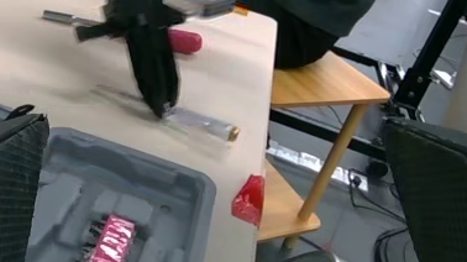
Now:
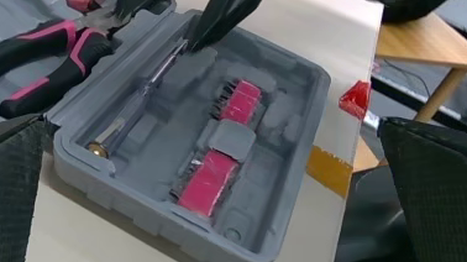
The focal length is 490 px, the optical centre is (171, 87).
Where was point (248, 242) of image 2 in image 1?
out of view
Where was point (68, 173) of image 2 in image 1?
out of view
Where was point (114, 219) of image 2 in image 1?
out of view
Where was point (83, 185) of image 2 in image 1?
out of view
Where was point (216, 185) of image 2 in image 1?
out of view
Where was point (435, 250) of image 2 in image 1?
on the gripper
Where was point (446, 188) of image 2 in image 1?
on the gripper
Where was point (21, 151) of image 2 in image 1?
on the gripper
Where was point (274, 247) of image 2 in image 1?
out of view
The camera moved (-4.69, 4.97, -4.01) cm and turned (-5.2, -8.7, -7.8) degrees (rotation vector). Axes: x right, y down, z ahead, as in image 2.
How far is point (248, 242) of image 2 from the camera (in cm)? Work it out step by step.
Match in image 1: out of view, so can't triangulate
Depth by eye ≈ 23.5 cm
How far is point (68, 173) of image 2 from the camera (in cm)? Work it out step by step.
Match in image 1: out of view, so can't triangulate
Depth by eye ≈ 23.2 cm
